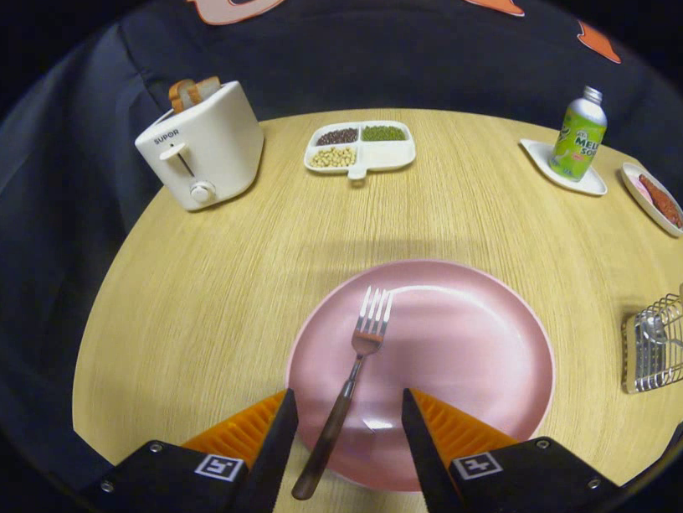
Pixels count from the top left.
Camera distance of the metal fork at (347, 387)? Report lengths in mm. About 173 mm.
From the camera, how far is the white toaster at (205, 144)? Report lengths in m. About 0.285 m.
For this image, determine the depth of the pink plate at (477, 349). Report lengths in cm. About 19.2 cm.
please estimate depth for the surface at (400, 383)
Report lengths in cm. About 18.9 cm.
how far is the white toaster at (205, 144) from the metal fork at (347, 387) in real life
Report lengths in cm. About 33.9 cm.
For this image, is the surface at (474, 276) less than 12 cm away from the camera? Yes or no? No.
